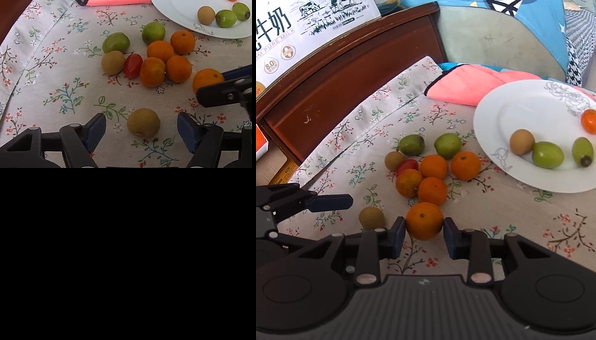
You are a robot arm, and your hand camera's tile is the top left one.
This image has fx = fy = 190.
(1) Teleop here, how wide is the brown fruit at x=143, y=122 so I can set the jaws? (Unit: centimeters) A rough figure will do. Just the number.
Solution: 3
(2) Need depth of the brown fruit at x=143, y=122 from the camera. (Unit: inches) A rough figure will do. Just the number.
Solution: 6
